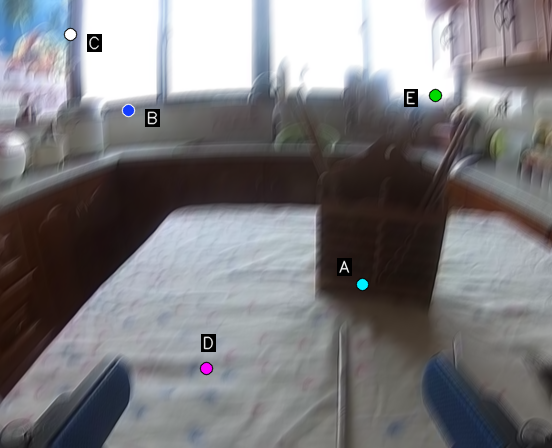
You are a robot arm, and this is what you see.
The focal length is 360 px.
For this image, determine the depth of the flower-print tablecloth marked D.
about 29 centimeters
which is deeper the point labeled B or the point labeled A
the point labeled B
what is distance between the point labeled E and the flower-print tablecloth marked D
about 232 centimeters
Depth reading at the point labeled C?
about 197 centimeters
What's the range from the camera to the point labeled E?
about 207 centimeters
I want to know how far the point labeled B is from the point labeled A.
about 215 centimeters
